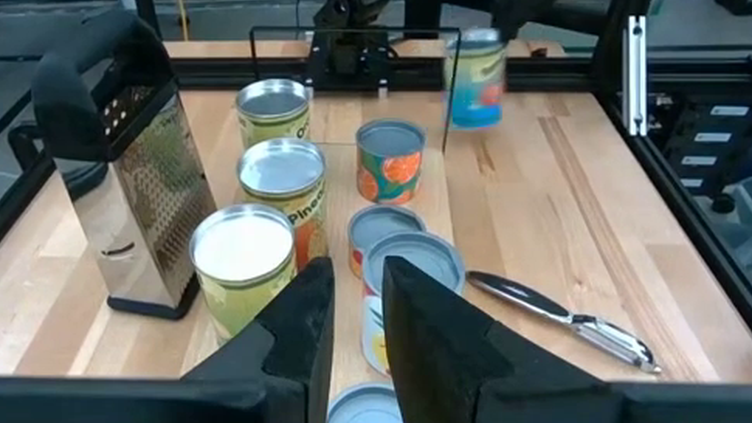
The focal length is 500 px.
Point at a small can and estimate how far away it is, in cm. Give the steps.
Position in the image: (270, 99)
Edge pixels: (238, 117), (309, 105)
Apparent span = sqrt((309 - 238)^2 + (117 - 105)^2) = 72 px
Physical span ≈ 6.5 cm
Distance from the camera = focal length * physical span / apparent span = 500 * 6.5 / 72 = 45.1 cm
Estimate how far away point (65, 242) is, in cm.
53.2
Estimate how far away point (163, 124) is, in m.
0.407
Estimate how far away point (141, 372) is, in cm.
41.2
